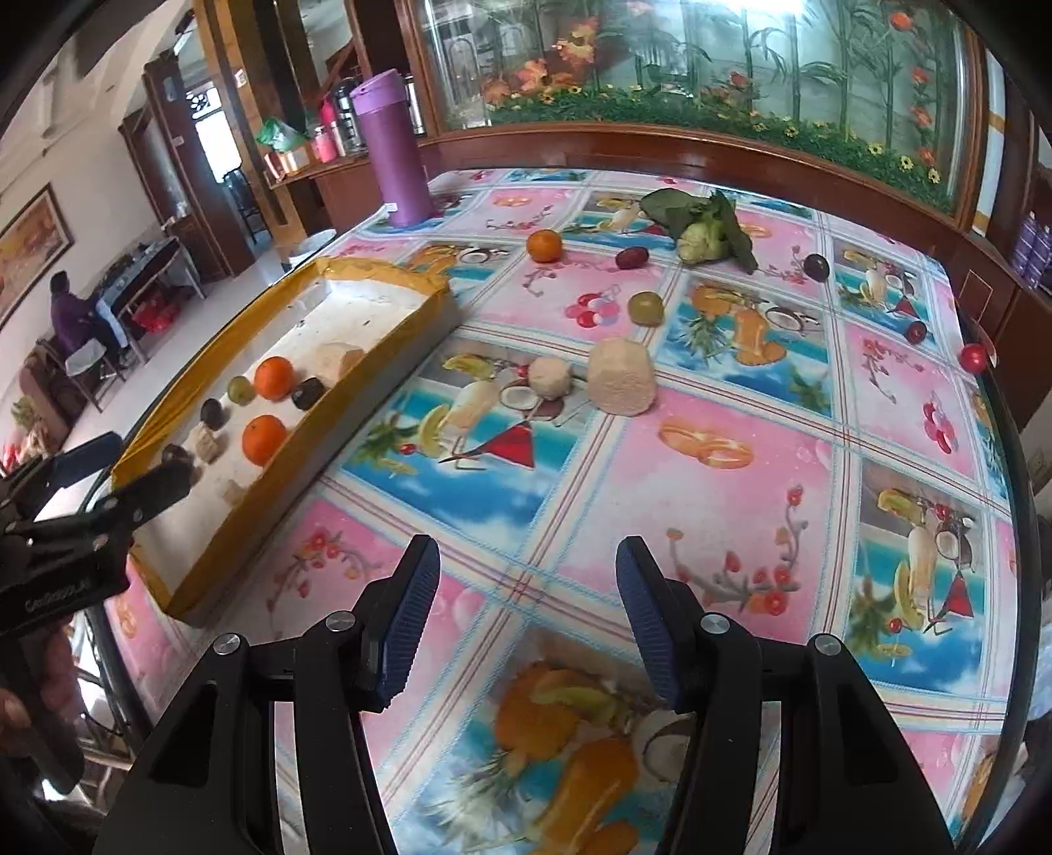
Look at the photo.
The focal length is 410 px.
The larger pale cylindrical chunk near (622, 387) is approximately 35 mm in width.
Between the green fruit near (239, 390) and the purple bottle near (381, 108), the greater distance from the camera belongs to the purple bottle.
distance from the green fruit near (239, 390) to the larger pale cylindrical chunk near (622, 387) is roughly 296 mm
